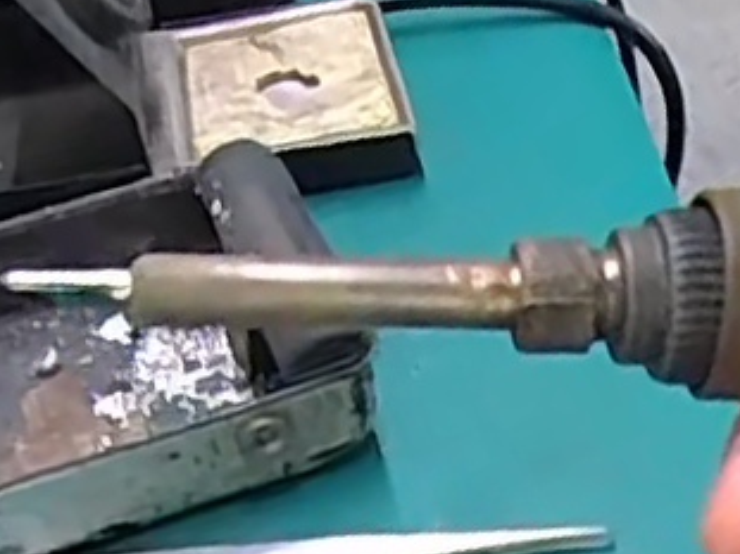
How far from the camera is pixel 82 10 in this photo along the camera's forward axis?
0.346 metres

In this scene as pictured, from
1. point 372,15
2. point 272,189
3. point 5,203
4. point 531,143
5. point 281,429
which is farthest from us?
point 531,143

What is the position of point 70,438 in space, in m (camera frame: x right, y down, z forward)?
(-0.066, 0.036, 0.319)

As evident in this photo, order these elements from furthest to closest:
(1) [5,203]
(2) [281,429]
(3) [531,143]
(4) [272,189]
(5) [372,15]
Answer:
1. (3) [531,143]
2. (5) [372,15]
3. (1) [5,203]
4. (4) [272,189]
5. (2) [281,429]

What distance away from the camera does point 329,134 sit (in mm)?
377

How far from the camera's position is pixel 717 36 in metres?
1.666

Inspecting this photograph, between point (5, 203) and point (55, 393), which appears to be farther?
point (5, 203)

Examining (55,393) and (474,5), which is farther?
(474,5)

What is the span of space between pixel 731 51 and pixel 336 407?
56.80 inches

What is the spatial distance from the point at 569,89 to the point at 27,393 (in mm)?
199

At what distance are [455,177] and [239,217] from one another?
15.2 cm

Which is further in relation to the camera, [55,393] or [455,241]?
[455,241]

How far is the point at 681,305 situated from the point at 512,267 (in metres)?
0.019

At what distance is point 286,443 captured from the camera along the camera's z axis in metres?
0.296

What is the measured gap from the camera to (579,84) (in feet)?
1.456

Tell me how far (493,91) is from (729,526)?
0.302 meters

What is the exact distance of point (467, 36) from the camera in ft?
1.407

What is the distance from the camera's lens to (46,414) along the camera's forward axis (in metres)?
0.325

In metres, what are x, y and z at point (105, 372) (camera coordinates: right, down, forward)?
(-0.061, 0.022, 0.333)

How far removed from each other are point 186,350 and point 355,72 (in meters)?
0.105

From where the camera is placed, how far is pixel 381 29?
1.363 ft

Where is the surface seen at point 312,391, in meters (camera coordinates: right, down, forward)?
(-0.011, 0.023, 0.290)

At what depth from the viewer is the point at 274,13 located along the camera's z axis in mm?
413
